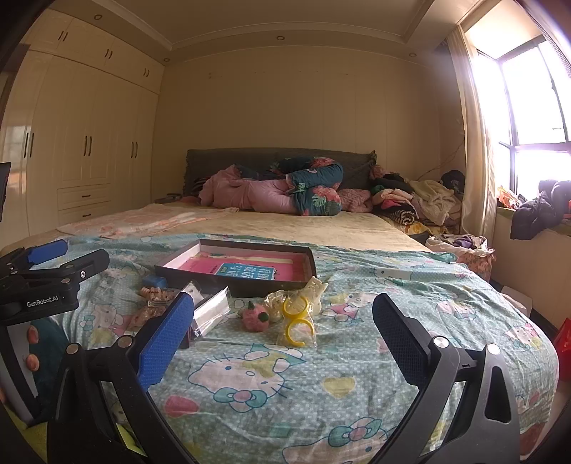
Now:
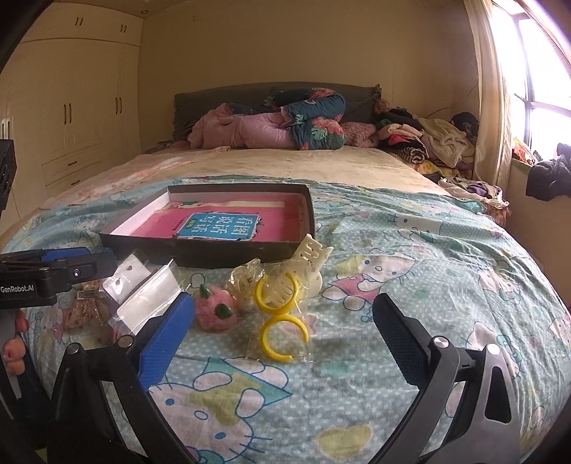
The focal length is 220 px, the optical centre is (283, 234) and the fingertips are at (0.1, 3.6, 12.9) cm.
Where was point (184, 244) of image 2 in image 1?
[224, 280]
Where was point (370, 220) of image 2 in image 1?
[356, 272]
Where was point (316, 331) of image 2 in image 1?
[318, 332]
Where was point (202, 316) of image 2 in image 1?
[249, 319]
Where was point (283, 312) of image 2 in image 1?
[300, 316]
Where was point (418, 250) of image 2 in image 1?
[388, 290]
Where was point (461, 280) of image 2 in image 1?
[419, 306]
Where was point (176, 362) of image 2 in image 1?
[230, 347]
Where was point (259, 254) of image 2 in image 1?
[281, 288]
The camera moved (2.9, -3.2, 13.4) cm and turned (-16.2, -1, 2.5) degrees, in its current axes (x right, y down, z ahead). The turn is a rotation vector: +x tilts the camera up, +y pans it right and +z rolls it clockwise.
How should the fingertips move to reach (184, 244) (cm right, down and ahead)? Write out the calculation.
In image 1: (224, 280)
Lens distortion: too large to triangulate
Estimated depth ≈ 22.6 cm
Right of the camera ≈ -10.9 cm
Down from the camera ≈ 1.1 cm
Offset = (right, down, depth) − fingertips = (-10.9, 1.1, 22.6) − (0.1, 3.6, 12.9) = (-11.0, -2.5, 9.7) cm
Would the fingertips close on that exact spot? no
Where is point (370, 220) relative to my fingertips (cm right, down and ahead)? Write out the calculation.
In image 1: (356, 272)
Lens distortion: too large to triangulate
Estimated depth ≈ 34.5 cm
Right of the camera ≈ 14.5 cm
Down from the camera ≈ -2.2 cm
Offset = (right, down, depth) − fingertips = (14.5, -2.2, 34.5) − (0.1, 3.6, 12.9) = (14.4, -5.8, 21.6) cm
Would the fingertips close on that exact spot? no
